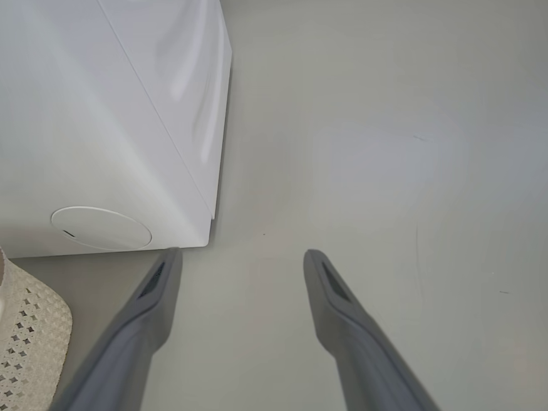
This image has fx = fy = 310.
> Pixel [225, 153]: less than 1 meter from camera?
[A] No
[B] Yes
B
> What's the depth of pixel [268, 59] in this frame?
[A] 0.35 meters
[B] 0.93 meters
[C] 0.57 meters
C
> How much deeper does pixel [319, 73] sit in the image than pixel [191, 160]?
[A] 0.08 meters
[B] 0.20 meters
[C] 0.05 meters
[D] 0.13 meters
B
> Looking at this photo, what's the depth of pixel [463, 201]?
[A] 0.37 meters
[B] 0.19 meters
A
> How far is it from pixel [191, 160] over to pixel [268, 59]?
[A] 0.58 meters
[B] 0.34 meters
B
> Along the viewing direction, how far away is pixel [315, 237]?
[A] 0.58 meters
[B] 0.37 meters
B
> Camera distance of pixel [535, 361]?
[A] 0.14 meters
[B] 0.07 meters
[C] 0.28 meters
C
